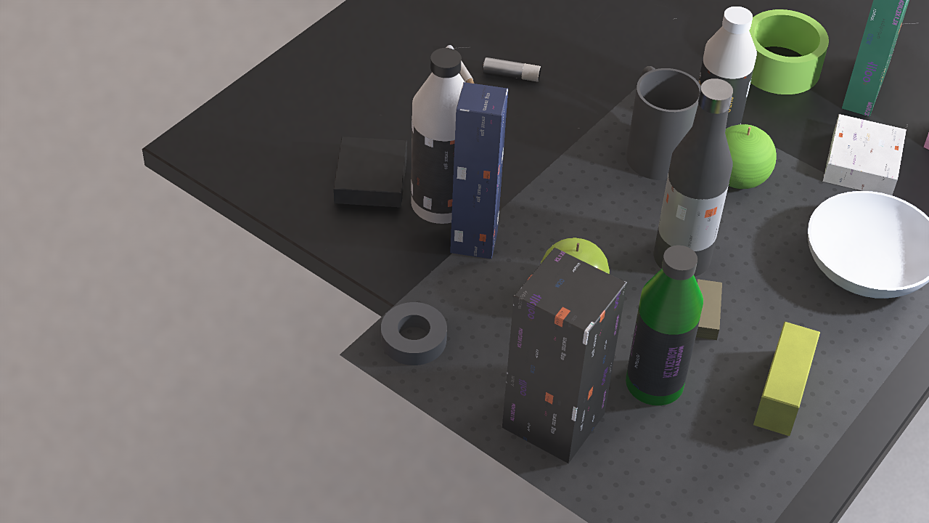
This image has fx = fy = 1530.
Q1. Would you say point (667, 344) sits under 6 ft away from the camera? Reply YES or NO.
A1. YES.

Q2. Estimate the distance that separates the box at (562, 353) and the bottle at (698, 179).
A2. I get 0.9 ft.

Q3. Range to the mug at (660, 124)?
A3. It's about 5.3 ft away.

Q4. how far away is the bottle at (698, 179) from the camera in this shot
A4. It's about 4.8 ft away.

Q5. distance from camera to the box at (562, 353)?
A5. The box at (562, 353) sits about 4.3 ft away.

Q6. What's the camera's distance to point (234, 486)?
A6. The depth is 7.6 ft.

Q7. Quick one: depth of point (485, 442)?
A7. Close to 4.7 ft.

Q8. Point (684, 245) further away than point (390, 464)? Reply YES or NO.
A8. NO.

